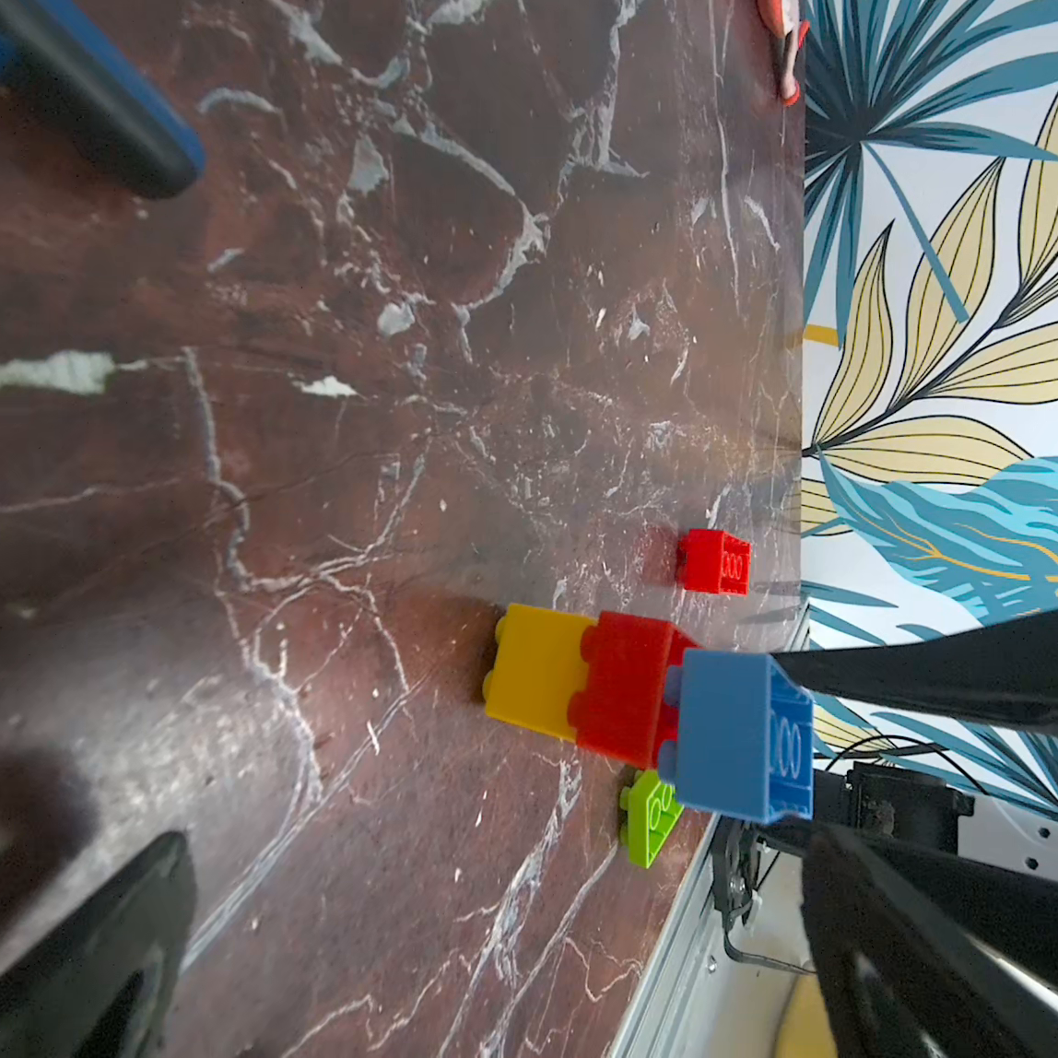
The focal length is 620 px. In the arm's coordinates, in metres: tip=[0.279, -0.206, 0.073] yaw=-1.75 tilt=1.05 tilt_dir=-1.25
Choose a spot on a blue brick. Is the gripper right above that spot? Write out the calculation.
Blue brick: at (741, 736)
Going straight down, the gripper lands at: (262, 761)
Offset right in the picture: about 0.058 m
Offset up in the picture: about 0.002 m
Picture right, in the arm's axes = (cos(yaw), sin(yaw)) = (cos(-1.75), sin(-1.75)) = (-0.178, -0.984)
Picture up, in the arm's axes = (-sin(yaw), cos(yaw)) = (0.984, -0.178)
Move = offset right * picture right + offset up * picture up = 0.058 * (-0.178, -0.984) + 0.002 * (0.984, -0.178) = (-0.008, -0.057) m
Goal = tip + move = (0.279, -0.206) + (-0.008, -0.057) = (0.271, -0.263) m
Distance to move = sqrt((-0.008)^2 + (-0.057)^2) = 0.058 m
Lined up (within 0.02 m)? 0.058 >= 0.02, so no
